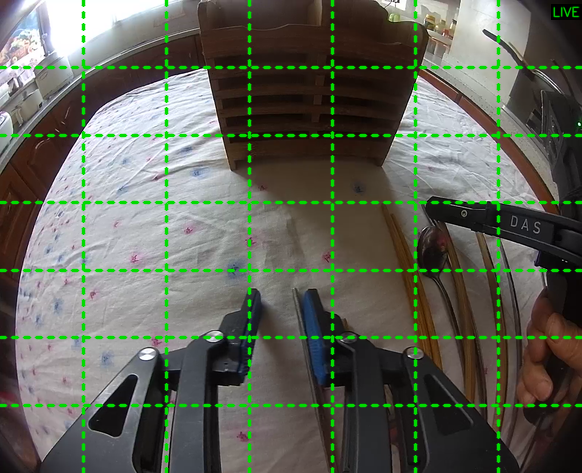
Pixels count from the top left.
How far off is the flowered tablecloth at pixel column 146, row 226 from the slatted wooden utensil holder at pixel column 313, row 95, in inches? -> roughly 6.0 in
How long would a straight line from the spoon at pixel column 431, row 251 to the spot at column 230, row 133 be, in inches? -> roughly 6.5 in
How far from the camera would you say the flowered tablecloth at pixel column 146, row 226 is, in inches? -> roughly 5.9 in
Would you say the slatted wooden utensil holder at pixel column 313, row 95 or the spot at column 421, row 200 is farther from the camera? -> the spot at column 421, row 200
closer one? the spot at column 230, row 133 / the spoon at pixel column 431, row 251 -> the spoon at pixel column 431, row 251
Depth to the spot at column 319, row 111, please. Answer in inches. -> roughly 5.5 in
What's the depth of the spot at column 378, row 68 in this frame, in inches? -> roughly 4.2 in
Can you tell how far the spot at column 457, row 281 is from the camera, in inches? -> roughly 5.0 in
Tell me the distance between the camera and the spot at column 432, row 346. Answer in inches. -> roughly 4.1 in
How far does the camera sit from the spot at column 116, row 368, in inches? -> roughly 3.8 in
